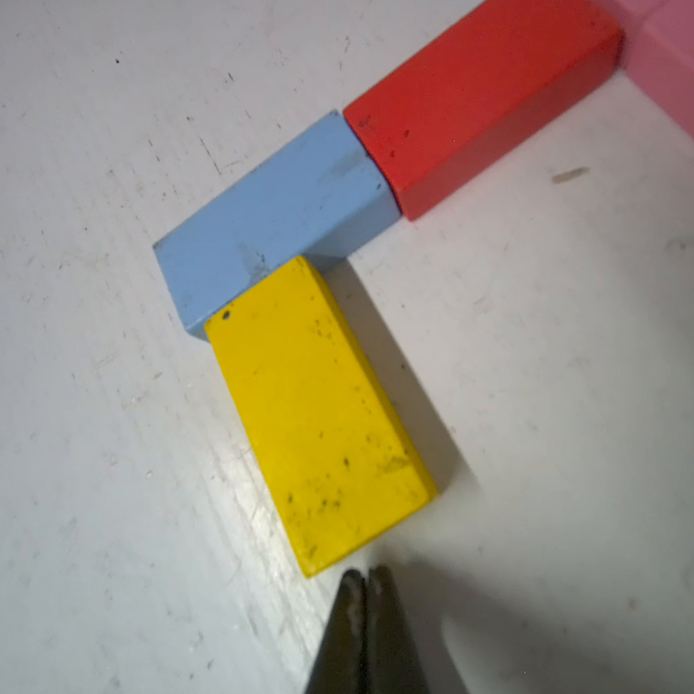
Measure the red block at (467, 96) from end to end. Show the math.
Real size ≈ 5.9 cm
Endpoints: (377, 163), (594, 4)
Apparent size = √((594 - 377)² + (163 - 4)²) = 269 px
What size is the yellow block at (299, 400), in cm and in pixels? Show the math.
Real size ≈ 5.9 cm
Endpoints: (242, 294), (373, 537)
Apparent size = √((373 - 242)² + (537 - 294)²) = 276 px
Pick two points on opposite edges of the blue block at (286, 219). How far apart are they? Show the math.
Real size ≈ 6.0 cm
Endpoints: (173, 299), (372, 161)
Apparent size = √((372 - 173)² + (299 - 161)²) = 242 px
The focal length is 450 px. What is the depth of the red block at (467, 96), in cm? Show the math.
Distance from the camera = focal length × real size / apparent size = 450 × 5.9 / 269 = 9.9 cm
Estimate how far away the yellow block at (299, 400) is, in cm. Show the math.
Distance from the camera = focal length × real size / apparent size = 450 × 5.9 / 276 = 9.6 cm
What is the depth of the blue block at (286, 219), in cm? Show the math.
Distance from the camera = focal length × real size / apparent size = 450 × 6.0 / 242 = 11.2 cm
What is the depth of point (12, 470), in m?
0.135
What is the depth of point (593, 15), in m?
0.103
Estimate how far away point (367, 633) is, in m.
0.076
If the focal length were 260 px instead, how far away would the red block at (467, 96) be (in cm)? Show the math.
Distance from the camera = focal length × real size / apparent size = 260 × 5.9 / 269 = 5.7 cm
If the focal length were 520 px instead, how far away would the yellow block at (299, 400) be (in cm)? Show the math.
Distance from the camera = focal length × real size / apparent size = 520 × 5.9 / 276 = 11.1 cm
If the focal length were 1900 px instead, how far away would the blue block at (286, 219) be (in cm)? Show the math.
Distance from the camera = focal length × real size / apparent size = 1900 × 6.0 / 242 = 47.1 cm
